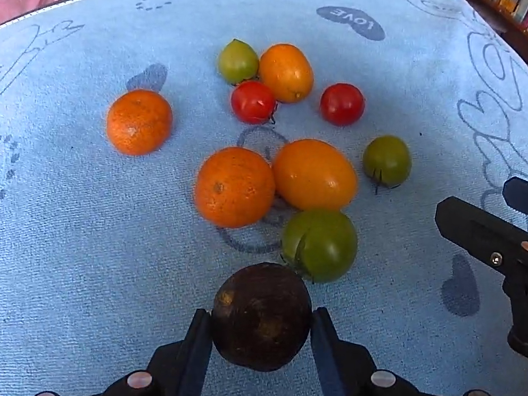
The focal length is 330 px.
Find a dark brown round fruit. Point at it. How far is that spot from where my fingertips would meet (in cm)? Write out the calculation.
Where the fingertips would meet: pixel (260, 319), depth ≈ 13.1 cm
Dark brown round fruit: pixel (261, 316), depth ≈ 11.2 cm
Ahead = object depth - fingertip depth = 11.2 - 13.1 = -1.9 cm
Right of the fingertips ≈ 0.0 cm
Down from the fingertips ≈ -0.6 cm
Distance = √(ahead² + right² + down²) = √((-1.9)² + 0.0² + (-0.6)²) = 2.0 cm
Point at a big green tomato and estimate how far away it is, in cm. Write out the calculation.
Pixel: (320, 245)
Edges: (281, 246), (357, 246)
Size in the image = 357 - 281 = 76 px
Real size ≈ 3.5 cm
Distance from the camera = focal length · real size / size in the image = 330 · 3.5 / 76 = 15.2 cm
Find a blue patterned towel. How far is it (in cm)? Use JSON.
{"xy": [51, 228], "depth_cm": 15.4}
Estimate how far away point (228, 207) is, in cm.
14.9
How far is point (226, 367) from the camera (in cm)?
13.9
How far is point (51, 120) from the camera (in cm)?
18.5
